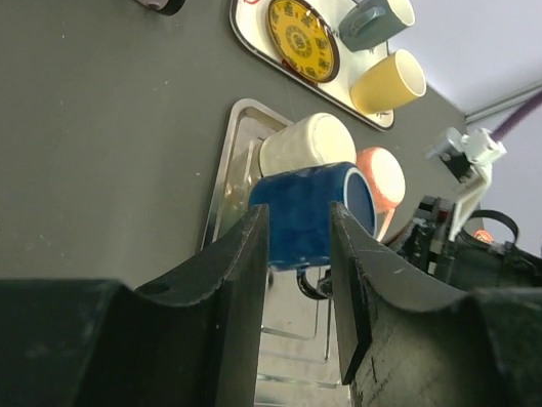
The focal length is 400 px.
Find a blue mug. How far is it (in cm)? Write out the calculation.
Location: (300, 196)
Endpoints: (304, 168), (324, 265)
Apparent span = sqrt((324 - 304)^2 + (265 - 168)^2) = 99 px
Real span: about 8.2 cm
Depth = focal length * real span / apparent span = 400 * 8.2 / 99 = 33.1 cm
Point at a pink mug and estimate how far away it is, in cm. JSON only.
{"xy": [377, 163], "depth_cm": 50.2}
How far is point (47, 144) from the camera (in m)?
0.335
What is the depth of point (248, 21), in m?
0.554
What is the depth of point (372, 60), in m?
0.764
